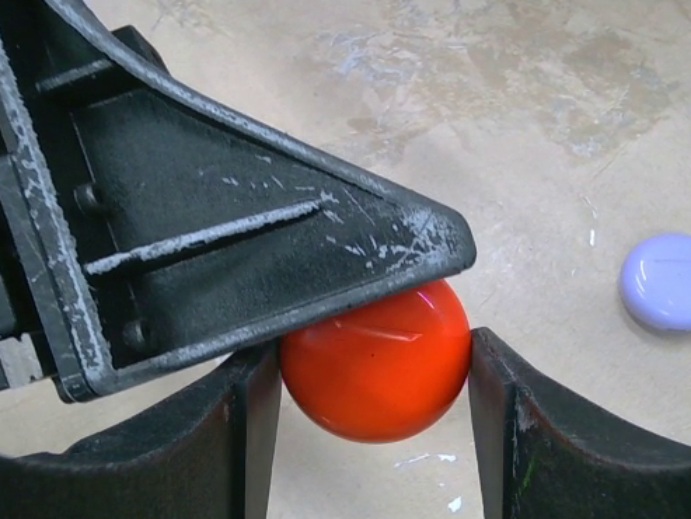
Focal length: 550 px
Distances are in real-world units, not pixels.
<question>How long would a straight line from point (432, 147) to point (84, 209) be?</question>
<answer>10.0 inches</answer>
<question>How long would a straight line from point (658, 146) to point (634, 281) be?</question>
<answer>3.7 inches</answer>
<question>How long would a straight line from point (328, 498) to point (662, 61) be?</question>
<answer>12.5 inches</answer>
